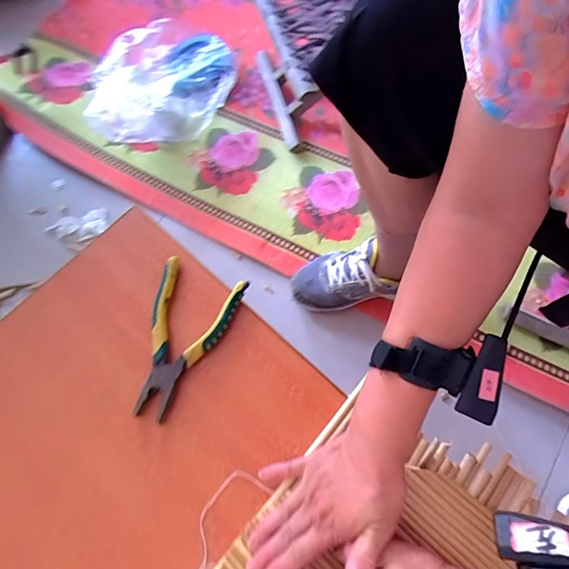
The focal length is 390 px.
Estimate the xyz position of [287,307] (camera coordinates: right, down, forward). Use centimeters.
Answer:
(0.6, 4.1, 70.9)

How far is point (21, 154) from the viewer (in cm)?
78.3

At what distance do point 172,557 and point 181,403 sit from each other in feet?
0.47

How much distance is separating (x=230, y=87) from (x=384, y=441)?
739 millimetres

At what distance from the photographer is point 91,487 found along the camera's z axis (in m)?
0.42

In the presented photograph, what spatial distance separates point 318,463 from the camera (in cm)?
36.8

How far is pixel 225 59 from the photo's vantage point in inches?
32.13

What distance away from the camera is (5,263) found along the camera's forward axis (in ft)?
2.55

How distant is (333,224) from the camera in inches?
29.24

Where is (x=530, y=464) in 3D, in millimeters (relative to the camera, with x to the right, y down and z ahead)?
(376, 275, 598)

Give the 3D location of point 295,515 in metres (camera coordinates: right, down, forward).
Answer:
(0.010, 0.213, 0.360)

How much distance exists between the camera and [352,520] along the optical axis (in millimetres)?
320

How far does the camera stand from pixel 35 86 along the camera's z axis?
2.676ft

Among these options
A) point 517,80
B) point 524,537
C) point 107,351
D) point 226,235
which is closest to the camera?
point 517,80

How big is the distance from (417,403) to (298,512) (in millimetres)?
153

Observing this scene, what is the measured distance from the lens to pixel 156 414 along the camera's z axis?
1.405 ft

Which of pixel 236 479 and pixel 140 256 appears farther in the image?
pixel 140 256

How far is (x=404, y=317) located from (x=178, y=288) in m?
0.28

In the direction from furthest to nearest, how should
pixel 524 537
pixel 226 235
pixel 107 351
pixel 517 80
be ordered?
1. pixel 226 235
2. pixel 107 351
3. pixel 524 537
4. pixel 517 80

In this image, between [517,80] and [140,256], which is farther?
[140,256]

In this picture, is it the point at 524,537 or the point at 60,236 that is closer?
the point at 524,537

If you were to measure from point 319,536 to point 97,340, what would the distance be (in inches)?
12.65

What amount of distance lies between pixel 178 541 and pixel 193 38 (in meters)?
0.91
